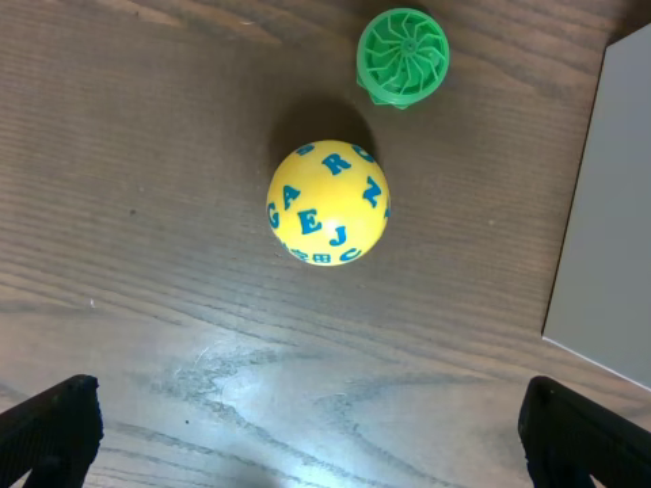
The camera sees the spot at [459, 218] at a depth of 27.9 centimeters.
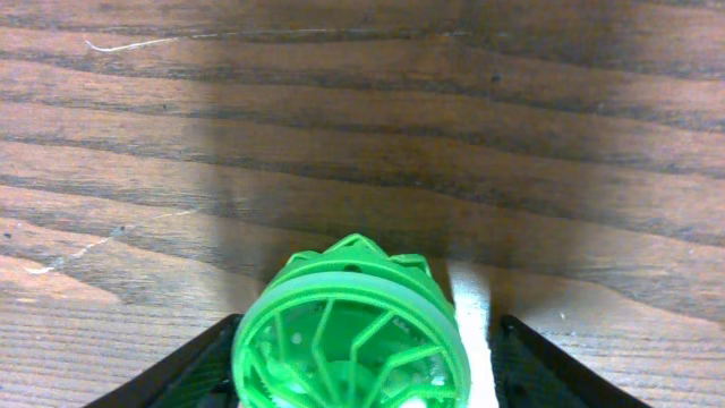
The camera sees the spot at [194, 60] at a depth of 8.4 centimeters.
